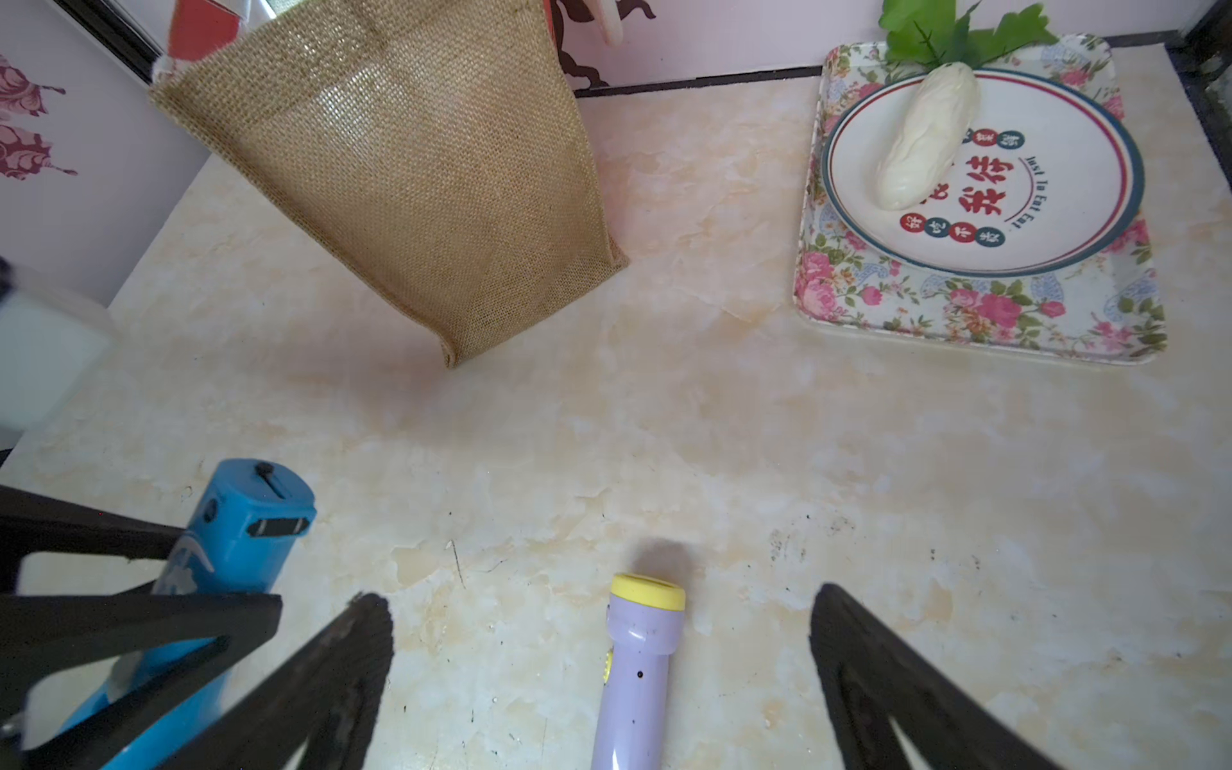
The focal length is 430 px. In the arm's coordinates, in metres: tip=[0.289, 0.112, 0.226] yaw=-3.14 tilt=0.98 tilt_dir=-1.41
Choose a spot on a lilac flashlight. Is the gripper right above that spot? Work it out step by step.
Lilac flashlight: at (647, 602)
Where the gripper would land: (672, 619)
Error right in the image ≈ -0.013 m
Error up in the image ≈ 0.007 m
Image right, in the arm's axes = (cos(yaw), sin(yaw)) = (cos(-3.14), sin(-3.14)) = (-1.000, -0.002)
Image up, in the arm's axes = (-sin(yaw), cos(yaw)) = (0.002, -1.000)
Move = error right × image right + error up × image up = -0.013 × (-1.000, -0.002) + 0.007 × (0.002, -1.000) = (0.013, -0.007) m
New position = tip + move = (0.289, 0.112) + (0.013, -0.007) = (0.302, 0.105) m
Distance to move = √(0.013² + (-0.007)²) = 0.015 m
Lined up (within 0.02 m)? 0.015 < 0.02, so yes
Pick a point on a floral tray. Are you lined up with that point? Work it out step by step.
Floral tray: at (1084, 311)
Where the gripper would land: (672, 619)
Error right in the image ≈ 0.290 m
Error up in the image ≈ 0.175 m
Image right, in the arm's axes = (cos(yaw), sin(yaw)) = (cos(-3.14), sin(-3.14)) = (-1.000, -0.002)
Image up, in the arm's axes = (-sin(yaw), cos(yaw)) = (0.002, -1.000)
Move = error right × image right + error up × image up = 0.290 × (-1.000, -0.002) + 0.175 × (0.002, -1.000) = (-0.290, -0.176) m
New position = tip + move = (0.289, 0.112) + (-0.290, -0.176) = (-0.001, -0.064) m
Distance to move = √((-0.290)² + (-0.176)²) = 0.339 m
Lined up (within 0.02 m)? 0.339 ≥ 0.02, so no
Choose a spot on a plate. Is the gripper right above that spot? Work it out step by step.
Plate: at (1037, 196)
Where the gripper would land: (672, 619)
Error right in the image ≈ 0.292 m
Error up in the image ≈ 0.265 m
Image right, in the arm's axes = (cos(yaw), sin(yaw)) = (cos(-3.14), sin(-3.14)) = (-1.000, -0.002)
Image up, in the arm's axes = (-sin(yaw), cos(yaw)) = (0.002, -1.000)
Move = error right × image right + error up × image up = 0.292 × (-1.000, -0.002) + 0.265 × (0.002, -1.000) = (-0.291, -0.266) m
New position = tip + move = (0.289, 0.112) + (-0.291, -0.266) = (-0.002, -0.154) m
Distance to move = √((-0.291)² + (-0.266)²) = 0.394 m
Lined up (within 0.02 m)? 0.394 ≥ 0.02, so no
